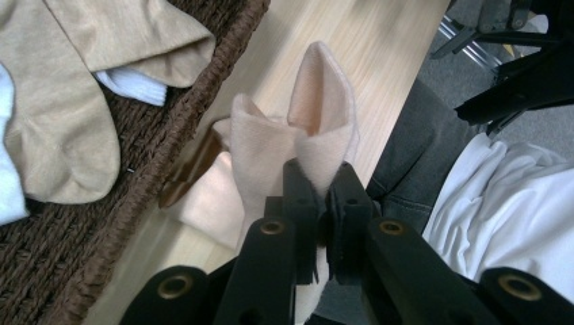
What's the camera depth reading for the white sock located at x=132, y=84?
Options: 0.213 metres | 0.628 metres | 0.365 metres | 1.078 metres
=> 0.213 metres
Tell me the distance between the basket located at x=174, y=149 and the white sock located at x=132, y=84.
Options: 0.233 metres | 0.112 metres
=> 0.112 metres
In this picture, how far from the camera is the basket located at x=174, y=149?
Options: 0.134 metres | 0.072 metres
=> 0.134 metres
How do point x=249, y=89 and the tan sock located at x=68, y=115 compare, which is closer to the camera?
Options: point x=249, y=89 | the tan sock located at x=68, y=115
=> the tan sock located at x=68, y=115
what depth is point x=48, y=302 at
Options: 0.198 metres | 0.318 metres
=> 0.198 metres
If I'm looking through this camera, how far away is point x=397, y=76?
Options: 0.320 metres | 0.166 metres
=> 0.320 metres
